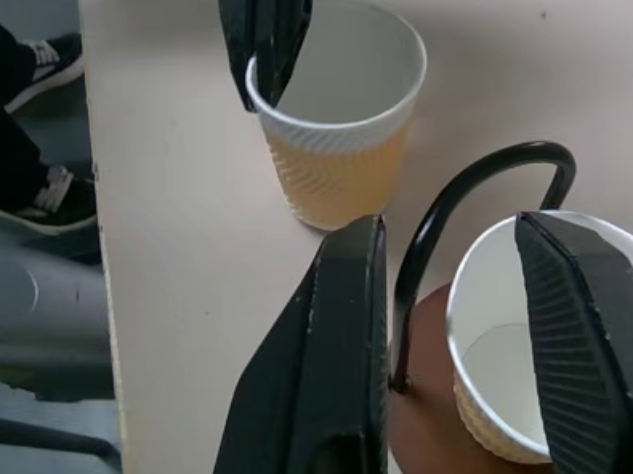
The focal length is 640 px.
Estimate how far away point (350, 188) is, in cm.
26.4
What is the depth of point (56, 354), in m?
0.417
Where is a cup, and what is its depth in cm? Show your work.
Pixel: (369, 56)
Edges: (299, 217), (354, 1)
Size in pixels = √((354 - 299)² + (217 - 1)²) = 223 px
Physical size ≈ 10.0 cm
Distance = focal length × physical size / size in pixels = 640 × 10.0 / 223 = 28.7 cm
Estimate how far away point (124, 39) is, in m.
0.373
